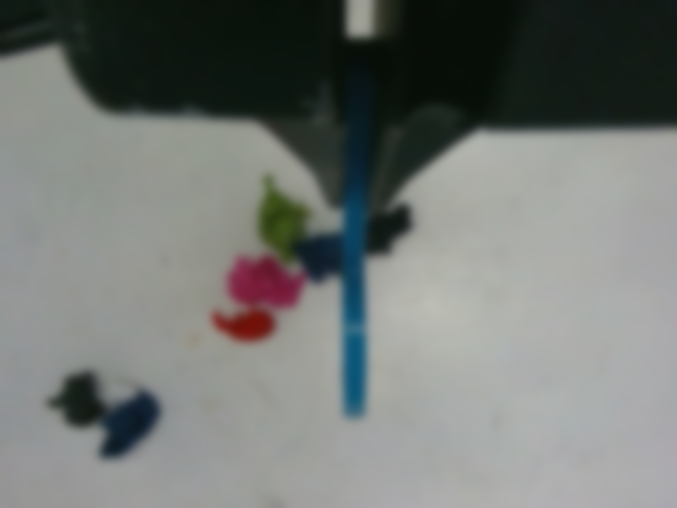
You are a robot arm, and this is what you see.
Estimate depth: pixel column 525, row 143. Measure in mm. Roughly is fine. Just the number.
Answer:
354
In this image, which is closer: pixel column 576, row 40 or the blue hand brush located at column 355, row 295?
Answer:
pixel column 576, row 40
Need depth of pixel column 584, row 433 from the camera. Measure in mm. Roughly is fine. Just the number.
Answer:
333
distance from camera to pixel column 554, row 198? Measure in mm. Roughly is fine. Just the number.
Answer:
349
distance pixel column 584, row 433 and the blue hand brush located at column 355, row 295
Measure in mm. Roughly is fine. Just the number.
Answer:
304
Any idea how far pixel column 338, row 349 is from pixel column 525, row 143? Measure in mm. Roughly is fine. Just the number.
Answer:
237
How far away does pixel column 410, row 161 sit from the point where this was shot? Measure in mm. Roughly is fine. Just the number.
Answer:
94
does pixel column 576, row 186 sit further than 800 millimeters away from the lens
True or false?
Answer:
False
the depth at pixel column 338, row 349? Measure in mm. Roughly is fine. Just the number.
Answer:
348
